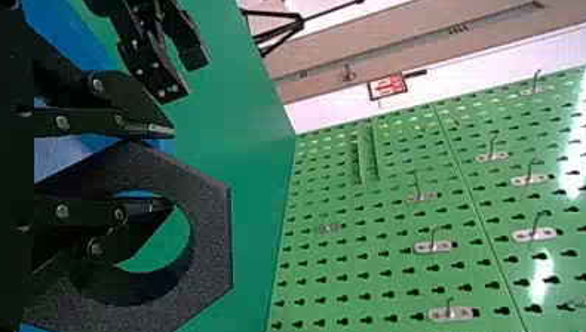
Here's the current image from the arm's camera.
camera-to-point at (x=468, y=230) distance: 70 cm.
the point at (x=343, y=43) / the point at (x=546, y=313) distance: 184 cm.
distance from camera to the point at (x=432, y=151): 91 cm.
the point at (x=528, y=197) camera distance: 70 cm.
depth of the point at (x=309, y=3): 265 cm.
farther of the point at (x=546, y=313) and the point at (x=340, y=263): The point at (x=340, y=263).
